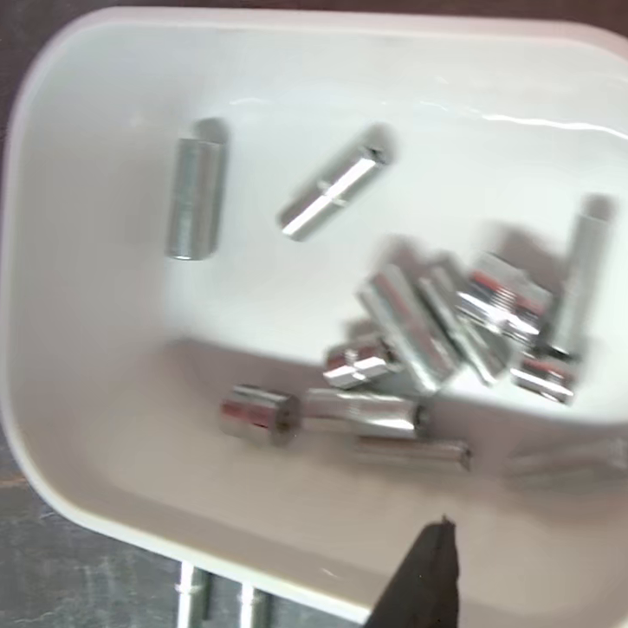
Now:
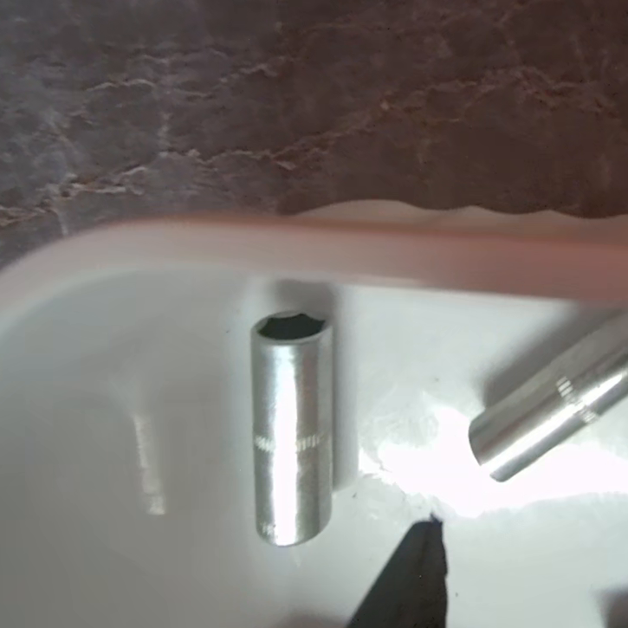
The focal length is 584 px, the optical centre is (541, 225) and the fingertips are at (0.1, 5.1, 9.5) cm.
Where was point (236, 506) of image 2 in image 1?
[161, 241]
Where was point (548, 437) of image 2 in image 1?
[318, 214]
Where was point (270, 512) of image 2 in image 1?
[173, 236]
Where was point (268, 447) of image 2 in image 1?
[178, 198]
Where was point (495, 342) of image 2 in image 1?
[299, 174]
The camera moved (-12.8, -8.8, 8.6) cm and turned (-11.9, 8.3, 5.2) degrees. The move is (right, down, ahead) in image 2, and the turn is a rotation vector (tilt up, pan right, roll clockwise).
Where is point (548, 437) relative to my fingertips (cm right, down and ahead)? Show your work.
In image 1: (318, 214)
Lens distortion: small
Corrected for the turn = (318, 214) rotated by (11.9, -8.3, -5.2) degrees = (202, 112)
Disparity in x = 202 − 548 = -346 px
Pixels from centre = 202 − 541 = -339 px
Depth = (focal length × move right − pixels from centre × move ahead) / disparity = (584 × (-12.8) − (-339) × 8.6) / (-346) = (-7475.2 − (-2915.4)) / (-346) = -4559.8 / (-346) = 13.2 cm
Right of the camera ≈ 0.2 cm
Down from the camera ≈ 4.5 cm
From the fingertips = (right, down, depth) − fingertips = (0.2, 4.5, 13.2) − (0.1, 5.1, 9.5) = (0.1, -0.6, 3.7) cm
Would the fingertips close on that exact spot? no
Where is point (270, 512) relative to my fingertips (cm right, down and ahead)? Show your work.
In image 1: (173, 236)
Lens distortion: small
Corrected for the turn = (173, 236) rotated by (11.9, -8.3, -5.2) degrees = (33, 150)
Disparity in y = 150 − 512 = -362 px
Pixels from centre = 150 − 225 = -75 px
Depth = (focal length × move down − pixels from centre × move ahead) / disparity = (584 × (-8.8) − (-75) × 8.6) / (-362) = (-5139.2 − (-645)) / (-362) = -4494.2 / (-362) = 12.4 cm
Right of the camera ≈ -5.8 cm
Down from the camera ≈ 5.7 cm
From the fingertips = (right, down, depth) − fingertips = (-5.8, 5.7, 12.4) − (0.1, 5.1, 9.5) = (-5.9, 0.6, 2.9) cm
Would the fingertips close on that exact spot? no
